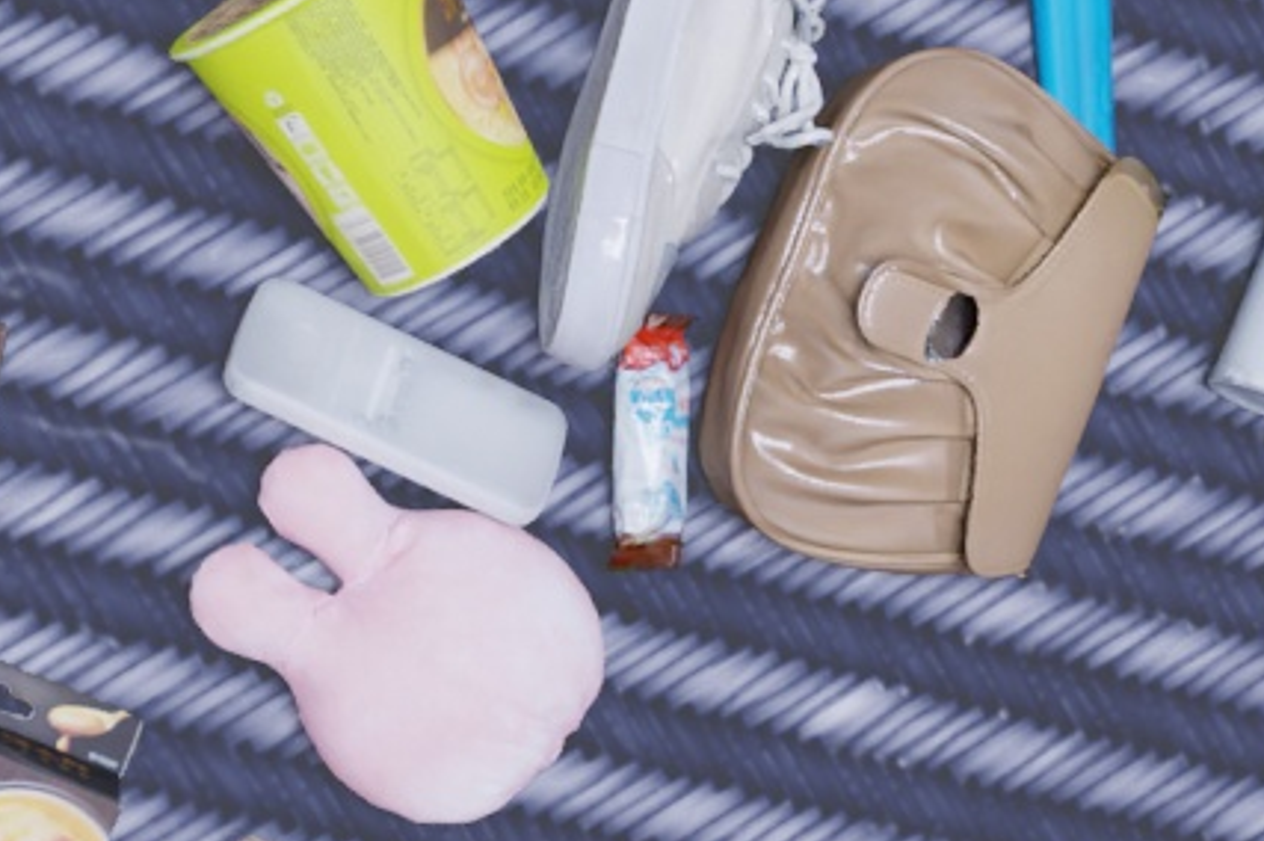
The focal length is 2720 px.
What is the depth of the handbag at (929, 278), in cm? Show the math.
Opposite edges: (1023, 73), (829, 563)
Actual size ≈ 20.4 cm
Size in the image = √((1023 - 829)² + (563 - 73)²) = 527 px
Depth = focal length · actual size / size in the image = 2720 · 20.4 / 527 = 105.3 cm
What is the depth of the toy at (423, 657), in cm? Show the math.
Opposite edges: (259, 482), (590, 712)
Actual size ≈ 15.5 cm
Size in the image = √((590 - 259)² + (712 - 482)²) = 403 px
Depth = focal length · actual size / size in the image = 2720 · 15.5 / 403 = 104.6 cm
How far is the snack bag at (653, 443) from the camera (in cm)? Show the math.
Opposite edges: (657, 315), (648, 567)
Actual size ≈ 9.9 cm
Size in the image = √((657 - 648)² + (567 - 315)²) = 252 px
Depth = focal length · actual size / size in the image = 2720 · 9.9 / 252 = 106.9 cm
